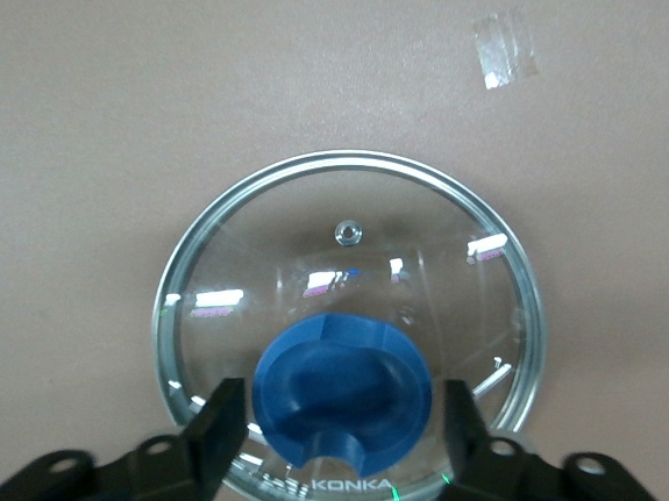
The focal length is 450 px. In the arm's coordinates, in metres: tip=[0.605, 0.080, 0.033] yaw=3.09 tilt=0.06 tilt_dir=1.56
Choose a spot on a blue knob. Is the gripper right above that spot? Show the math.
Blue knob: at (343, 391)
Going straight down, the gripper lands at: (345, 397)
Offset right in the picture ~ 0.000 m
Offset up in the picture ~ 0.002 m
Picture right, in the arm's axes = (cos(yaw), sin(yaw)) = (cos(3.09), sin(3.09)) = (-0.999, 0.052)
Picture up, in the arm's axes = (-sin(yaw), cos(yaw)) = (-0.052, -0.999)
Move = offset right * picture right + offset up * picture up = 0.000 * (-0.999, 0.052) + 0.002 * (-0.052, -0.999) = (0.000, -0.002) m
Target = tip + move = (0.605, 0.080) + (0.000, -0.002) = (0.605, 0.078) m
Distance to move = sqrt(0.000**2 + (-0.002)**2) = 0.002 m
Lined up (within 0.02 m)? 0.002 < 0.02, so yes
